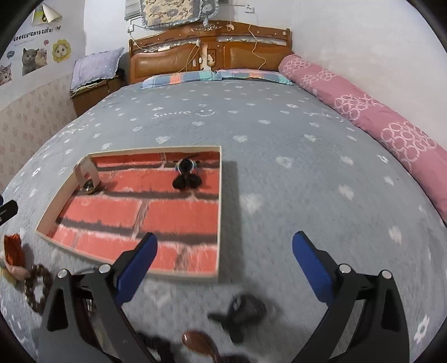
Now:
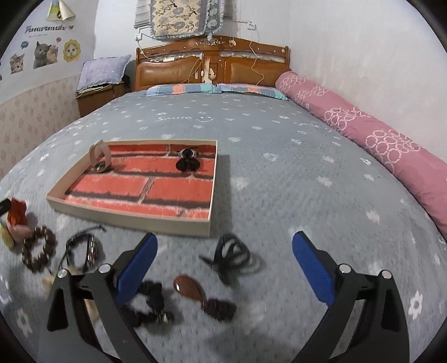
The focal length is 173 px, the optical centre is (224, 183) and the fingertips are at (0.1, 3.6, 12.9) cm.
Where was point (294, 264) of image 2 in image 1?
[312, 308]
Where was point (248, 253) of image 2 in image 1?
[263, 307]
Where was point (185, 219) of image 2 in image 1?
[187, 270]
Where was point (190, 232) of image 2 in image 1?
[195, 279]
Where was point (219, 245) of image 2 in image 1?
[230, 303]
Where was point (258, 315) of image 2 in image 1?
out of view
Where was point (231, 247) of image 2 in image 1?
[244, 302]
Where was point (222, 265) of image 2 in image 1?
[234, 323]
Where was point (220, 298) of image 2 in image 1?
[234, 351]
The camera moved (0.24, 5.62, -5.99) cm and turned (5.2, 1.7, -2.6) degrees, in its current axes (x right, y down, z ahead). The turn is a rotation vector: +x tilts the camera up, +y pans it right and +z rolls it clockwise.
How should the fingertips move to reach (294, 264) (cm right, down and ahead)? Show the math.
Match in image 1: (312, 308)
Lens distortion: too large to triangulate
Estimated depth ~ 18.4 cm
Right of the camera ~ 8.7 cm
Down from the camera ~ 10.1 cm
Offset = (right, down, depth) - fingertips = (8.7, 10.1, 18.4) - (0.1, 3.6, 12.9) = (8.6, 6.5, 5.5) cm
Is that point where the fingertips would close? no
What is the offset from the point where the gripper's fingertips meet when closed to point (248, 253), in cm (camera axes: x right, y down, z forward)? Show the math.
Match in image 1: (263, 307)
Lens distortion: too large to triangulate
Estimated depth ~ 17.6 cm
Right of the camera ~ 2.7 cm
Down from the camera ~ 7.7 cm
Offset = (right, down, depth) - fingertips = (2.7, 7.7, 17.6) - (0.1, 3.6, 12.9) = (2.6, 4.1, 4.7) cm
Is that point where the fingertips would close? no
